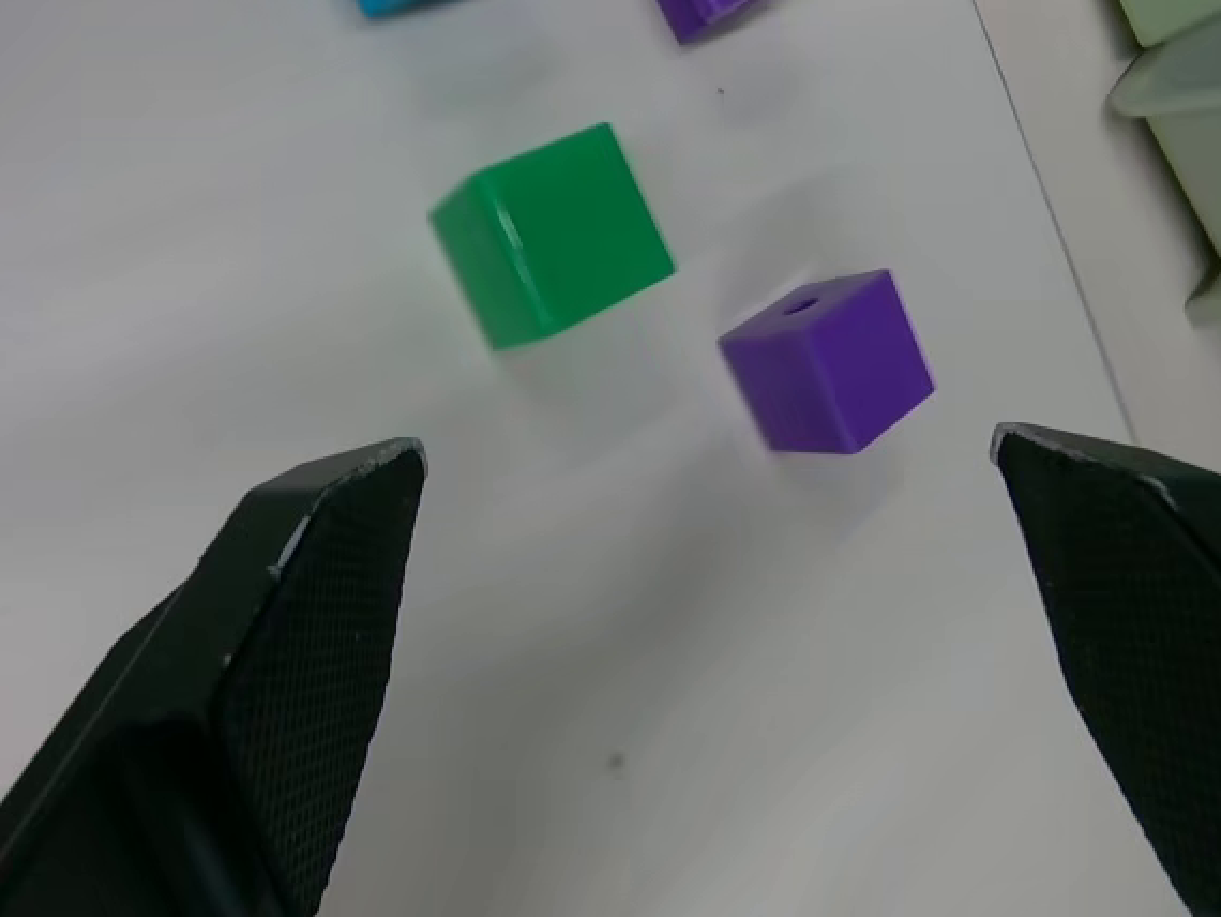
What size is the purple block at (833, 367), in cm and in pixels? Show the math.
Real span ≈ 3.7 cm
Opposite edges: (748, 408), (911, 330)
Span in the image = √((911 - 748)² + (408 - 330)²) = 181 px
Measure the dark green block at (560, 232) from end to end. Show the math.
Real span ≈ 3.7 cm
Opposite edges: (457, 280), (642, 195)
Span in the image = √((642 - 457)² + (280 - 195)²) = 204 px
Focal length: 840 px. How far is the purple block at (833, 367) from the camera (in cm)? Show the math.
Depth = focal length × real span / span in the image = 840 × 3.7 / 181 = 17.2 cm
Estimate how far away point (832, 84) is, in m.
0.203
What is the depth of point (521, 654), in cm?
15.1
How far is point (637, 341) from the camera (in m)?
0.172
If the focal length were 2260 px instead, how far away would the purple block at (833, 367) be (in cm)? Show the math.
Depth = focal length × real span / span in the image = 2260 × 3.7 / 181 = 46.2 cm
